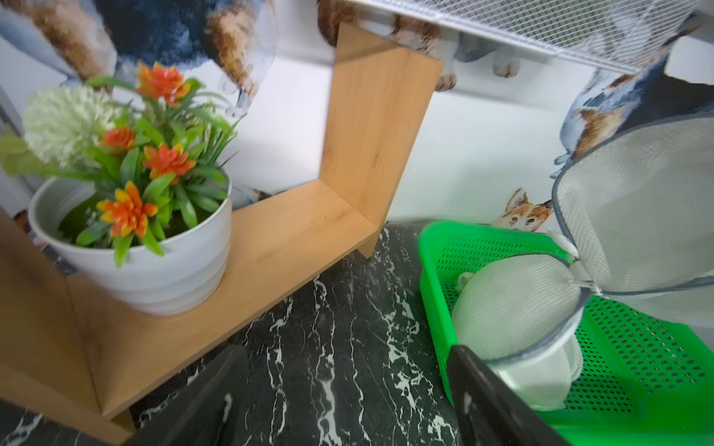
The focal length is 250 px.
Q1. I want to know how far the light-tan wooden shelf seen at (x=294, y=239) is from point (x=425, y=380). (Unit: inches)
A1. 9.8 inches

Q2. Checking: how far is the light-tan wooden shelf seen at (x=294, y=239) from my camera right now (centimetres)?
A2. 35.2 centimetres

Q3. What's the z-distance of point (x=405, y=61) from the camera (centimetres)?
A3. 27.6 centimetres

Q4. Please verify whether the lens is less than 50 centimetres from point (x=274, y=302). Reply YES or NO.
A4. YES

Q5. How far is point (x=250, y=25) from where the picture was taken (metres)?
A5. 0.308 metres

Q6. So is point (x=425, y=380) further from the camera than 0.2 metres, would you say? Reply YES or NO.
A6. YES

